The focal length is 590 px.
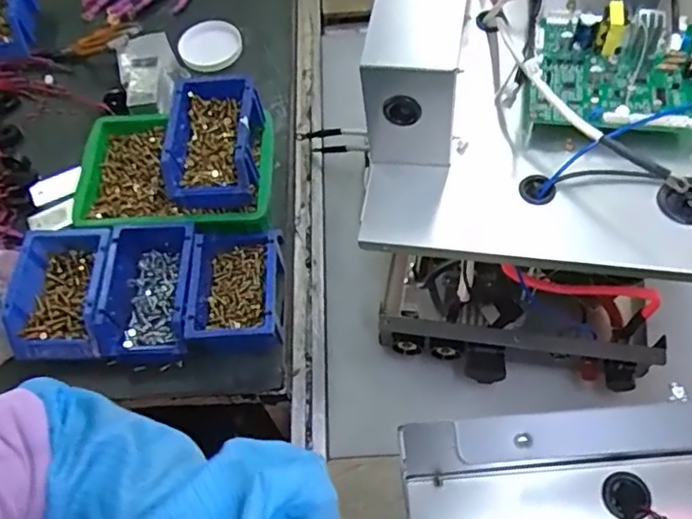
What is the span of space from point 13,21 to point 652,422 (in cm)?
105.2

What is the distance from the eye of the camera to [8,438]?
0.316 metres

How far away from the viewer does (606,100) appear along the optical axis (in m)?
0.503

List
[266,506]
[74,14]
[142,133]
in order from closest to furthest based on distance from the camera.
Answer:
[266,506], [142,133], [74,14]

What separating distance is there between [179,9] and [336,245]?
1.760 feet

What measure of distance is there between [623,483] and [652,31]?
37.3 centimetres

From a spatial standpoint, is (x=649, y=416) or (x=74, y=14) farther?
(x=74, y=14)

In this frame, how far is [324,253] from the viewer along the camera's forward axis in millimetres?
822

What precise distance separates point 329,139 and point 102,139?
31.4 centimetres

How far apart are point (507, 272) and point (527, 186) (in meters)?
0.105

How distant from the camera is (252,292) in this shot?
0.739 meters

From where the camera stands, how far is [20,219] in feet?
2.707

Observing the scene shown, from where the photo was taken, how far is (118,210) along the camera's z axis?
0.783m

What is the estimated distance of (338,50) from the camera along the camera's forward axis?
1.020 m

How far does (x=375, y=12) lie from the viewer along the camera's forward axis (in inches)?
19.13

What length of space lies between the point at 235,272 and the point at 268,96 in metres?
0.319

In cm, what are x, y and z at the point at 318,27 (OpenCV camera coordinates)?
(-4.7, -40.2, 105.4)

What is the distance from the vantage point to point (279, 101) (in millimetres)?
934

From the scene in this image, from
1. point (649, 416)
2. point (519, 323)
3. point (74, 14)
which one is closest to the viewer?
point (649, 416)

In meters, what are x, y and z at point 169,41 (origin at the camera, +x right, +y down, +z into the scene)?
(-0.281, -0.348, 0.982)

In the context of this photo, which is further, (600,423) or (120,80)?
(120,80)

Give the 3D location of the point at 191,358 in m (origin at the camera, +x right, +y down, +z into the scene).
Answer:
(-0.183, 0.119, 0.709)

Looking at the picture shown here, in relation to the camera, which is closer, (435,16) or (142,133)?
(435,16)
